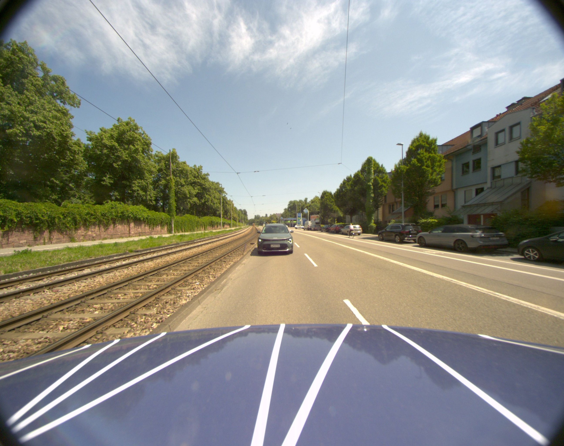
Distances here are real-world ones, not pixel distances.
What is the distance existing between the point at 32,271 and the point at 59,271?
627 mm

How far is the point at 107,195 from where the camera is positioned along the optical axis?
30070 mm

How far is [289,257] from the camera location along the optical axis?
32.3ft

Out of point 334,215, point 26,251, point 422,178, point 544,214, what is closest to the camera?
point 26,251

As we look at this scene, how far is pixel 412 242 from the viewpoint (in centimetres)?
1770

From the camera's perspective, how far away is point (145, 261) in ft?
31.3

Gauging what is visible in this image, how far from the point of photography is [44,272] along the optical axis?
22.0 feet

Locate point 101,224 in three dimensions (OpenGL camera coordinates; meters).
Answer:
(-16.29, 0.08, -17.77)

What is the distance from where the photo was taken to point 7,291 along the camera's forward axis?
5.22 meters

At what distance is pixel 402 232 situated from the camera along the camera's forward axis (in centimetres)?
1650

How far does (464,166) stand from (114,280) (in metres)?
28.2

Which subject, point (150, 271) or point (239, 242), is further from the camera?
point (239, 242)

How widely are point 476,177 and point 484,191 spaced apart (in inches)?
101

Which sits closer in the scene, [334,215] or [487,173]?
[487,173]

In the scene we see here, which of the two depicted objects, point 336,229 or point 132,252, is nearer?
point 132,252

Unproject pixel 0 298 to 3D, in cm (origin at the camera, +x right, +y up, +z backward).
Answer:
(-688, -178, -482)

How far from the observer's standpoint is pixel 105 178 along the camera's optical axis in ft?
76.3

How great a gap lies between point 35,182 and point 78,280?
1755cm

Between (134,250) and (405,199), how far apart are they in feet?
81.9

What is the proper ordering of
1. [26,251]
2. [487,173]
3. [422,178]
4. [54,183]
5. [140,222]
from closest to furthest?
1. [26,251]
2. [54,183]
3. [487,173]
4. [422,178]
5. [140,222]

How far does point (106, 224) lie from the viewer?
18224mm

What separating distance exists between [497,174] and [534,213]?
22.5 feet

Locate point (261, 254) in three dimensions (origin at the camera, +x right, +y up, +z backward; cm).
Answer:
(-108, -148, -994)
